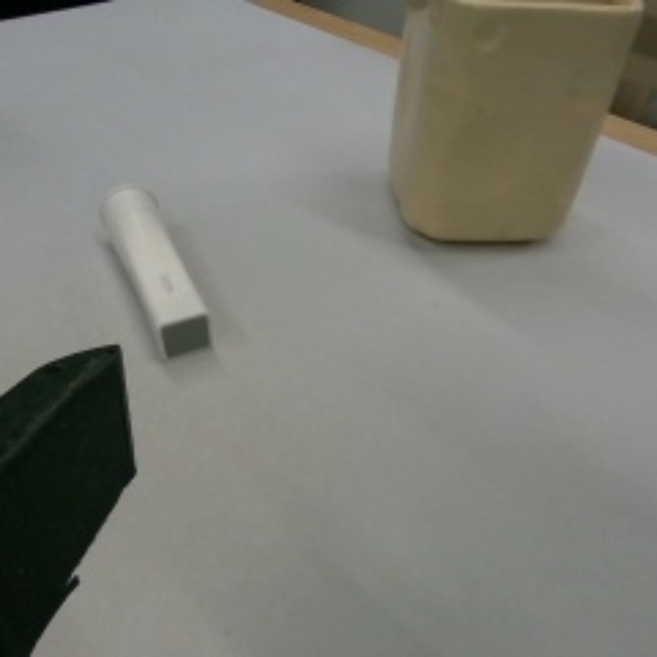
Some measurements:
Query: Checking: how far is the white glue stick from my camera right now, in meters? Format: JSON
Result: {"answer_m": 0.221}
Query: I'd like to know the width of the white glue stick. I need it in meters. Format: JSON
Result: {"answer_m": 0.019}
